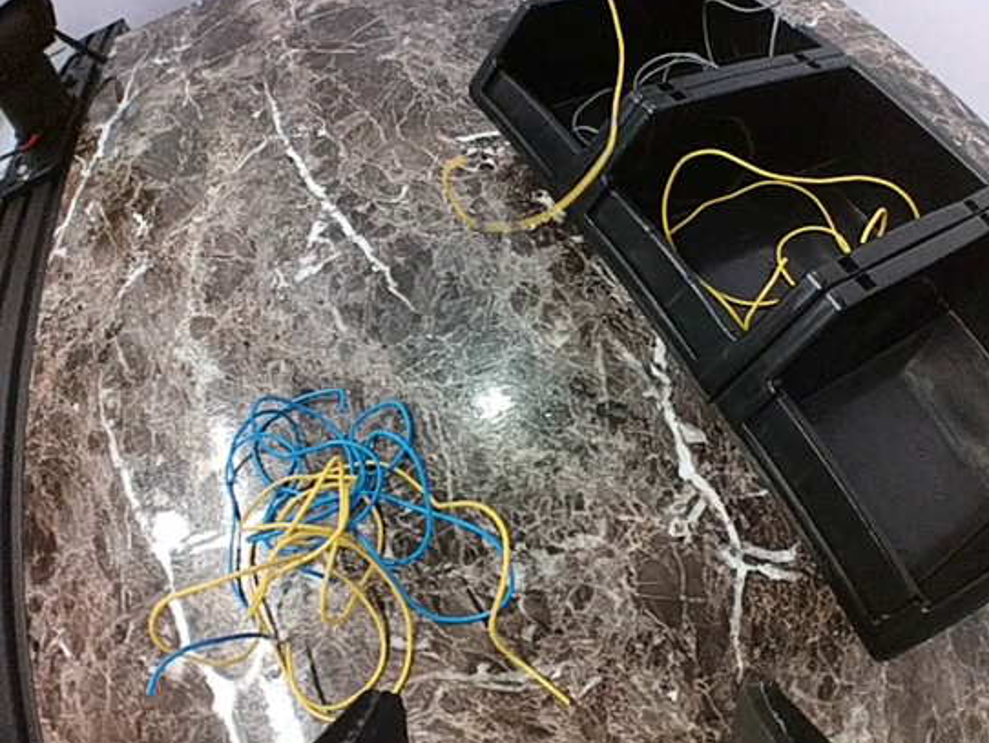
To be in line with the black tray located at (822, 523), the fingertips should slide 9.1cm to the right.
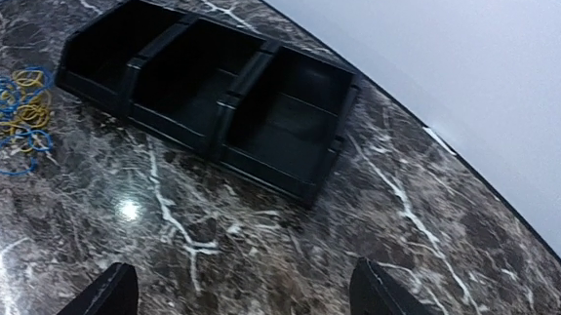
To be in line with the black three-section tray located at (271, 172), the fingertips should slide 2.8cm to the right.
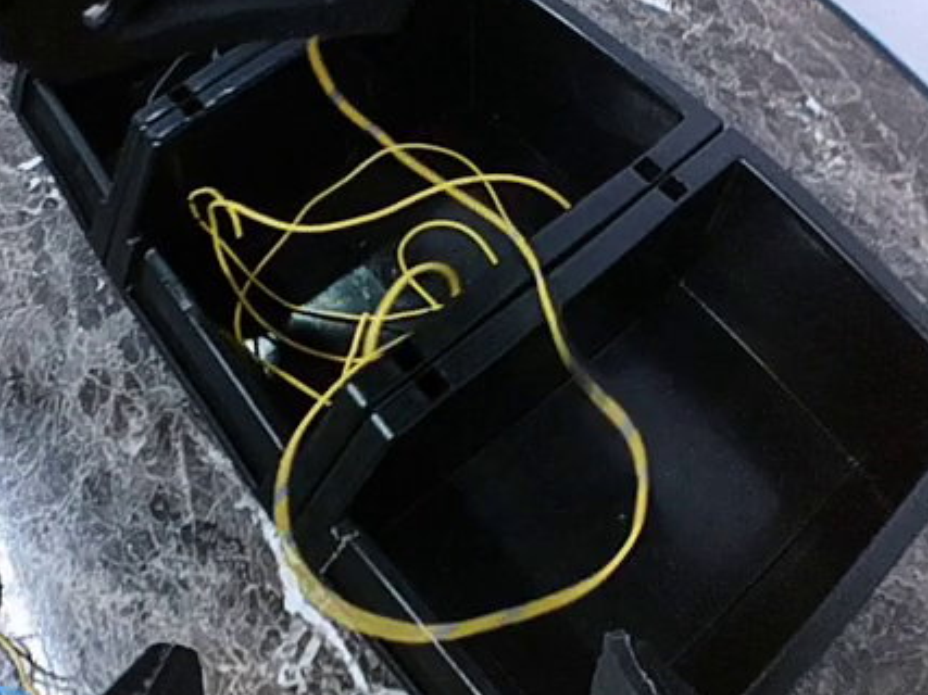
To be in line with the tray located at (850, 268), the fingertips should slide 13.0cm to the right.
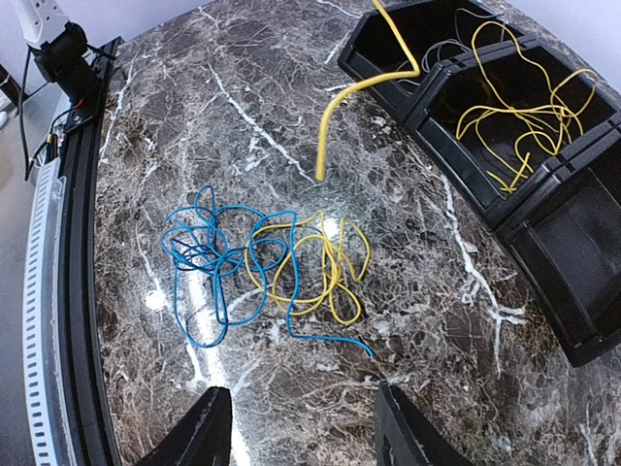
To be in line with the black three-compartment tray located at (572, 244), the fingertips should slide 23.6cm to the right.
